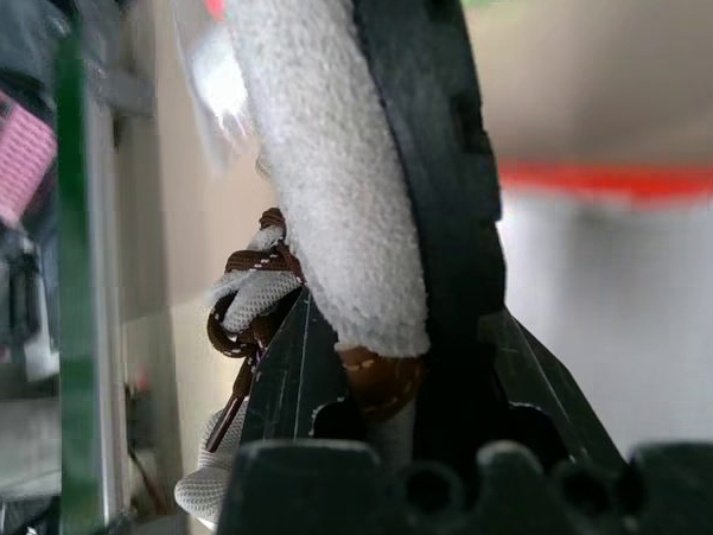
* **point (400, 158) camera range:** 5.9 centimeters
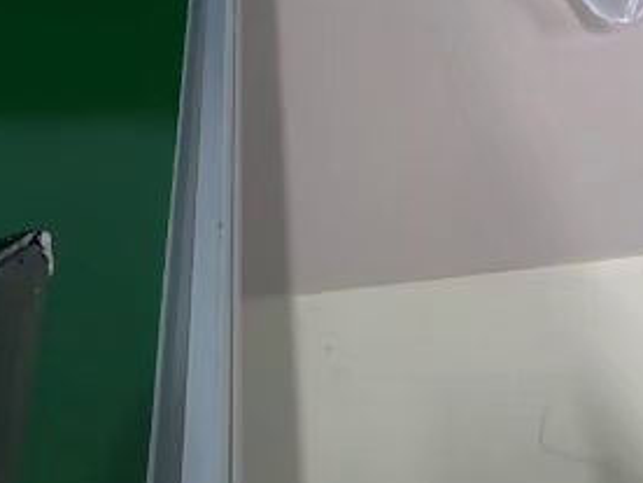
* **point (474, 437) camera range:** 20.3 centimeters
